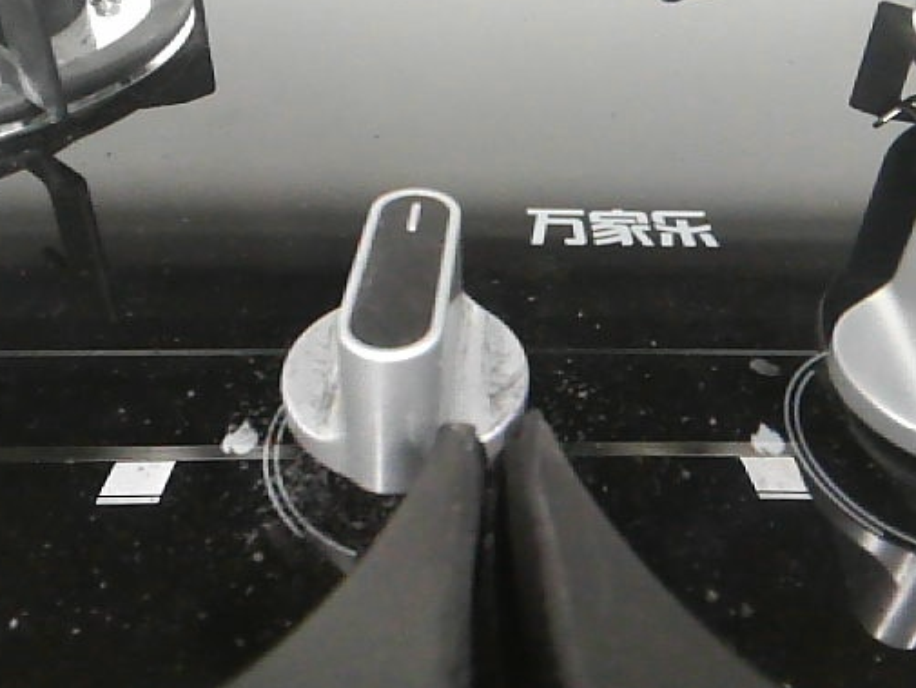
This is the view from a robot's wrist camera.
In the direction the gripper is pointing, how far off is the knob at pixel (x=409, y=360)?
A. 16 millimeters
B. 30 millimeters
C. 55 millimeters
A
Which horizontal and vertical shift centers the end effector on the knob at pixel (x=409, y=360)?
12 millimeters to the left and 10 millimeters up
